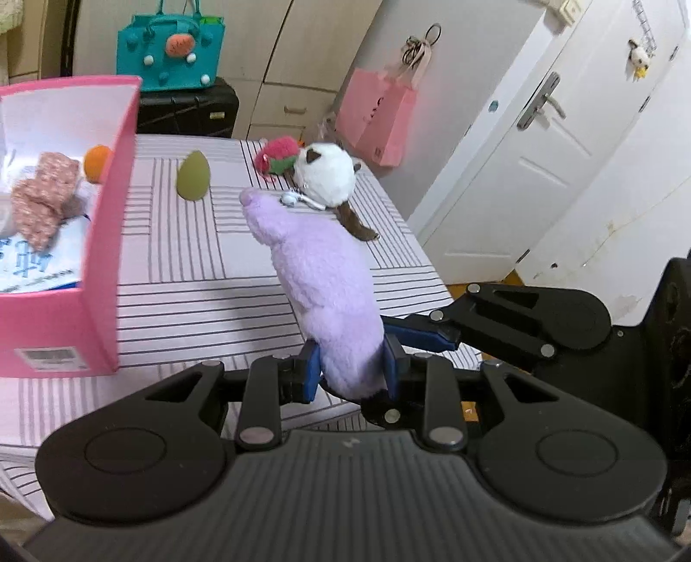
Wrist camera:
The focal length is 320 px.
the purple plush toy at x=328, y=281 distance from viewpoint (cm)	14.4
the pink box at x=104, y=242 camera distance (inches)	6.3
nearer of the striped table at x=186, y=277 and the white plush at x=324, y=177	striped table
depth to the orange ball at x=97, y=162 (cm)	25.1
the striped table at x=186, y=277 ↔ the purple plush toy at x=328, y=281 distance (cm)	17.4
